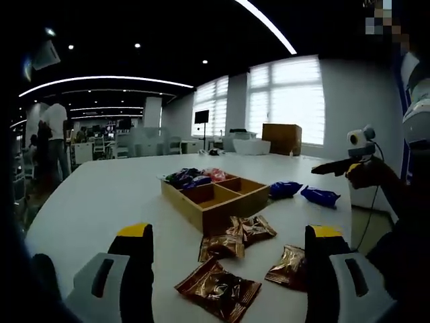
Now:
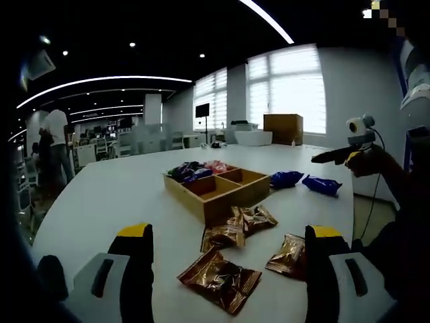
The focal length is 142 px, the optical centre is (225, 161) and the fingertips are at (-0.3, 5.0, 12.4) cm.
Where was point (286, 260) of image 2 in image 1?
[286, 271]
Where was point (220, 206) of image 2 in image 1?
[219, 215]
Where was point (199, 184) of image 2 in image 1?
[198, 191]
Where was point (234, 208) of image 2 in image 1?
[233, 218]
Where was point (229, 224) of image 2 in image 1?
[228, 234]
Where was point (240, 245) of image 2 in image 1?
[239, 256]
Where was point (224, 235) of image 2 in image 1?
[223, 245]
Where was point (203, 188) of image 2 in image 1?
[201, 196]
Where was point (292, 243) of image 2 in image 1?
[292, 254]
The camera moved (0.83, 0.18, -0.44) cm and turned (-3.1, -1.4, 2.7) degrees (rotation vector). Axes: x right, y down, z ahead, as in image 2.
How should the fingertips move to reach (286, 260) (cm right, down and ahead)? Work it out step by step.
In image 1: (286, 271)
Lens distortion: too large to triangulate
Depth by eye: about 13.2 cm
Right of the camera: about 7.6 cm
Down from the camera: about 12.3 cm
Offset = (right, down, depth) - fingertips = (7.6, 12.3, 13.2) - (-0.3, 5.0, 12.4) = (7.9, 7.3, 0.8) cm
Is that point where the fingertips would close? no
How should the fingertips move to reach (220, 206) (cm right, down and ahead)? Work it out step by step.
In image 1: (219, 215)
Lens distortion: small
Corrected for the turn = (219, 215) rotated by (3.1, 1.4, -2.7) degrees = (225, 206)
Shift in x = 225 - 220 = 5 px, too small to triangulate
Depth by eye: about 24.4 cm
Right of the camera: about -0.9 cm
Down from the camera: about 7.9 cm
Offset = (right, down, depth) - fingertips = (-0.9, 7.9, 24.4) - (-0.3, 5.0, 12.4) = (-0.6, 2.9, 12.0) cm
Is that point where the fingertips would close? no
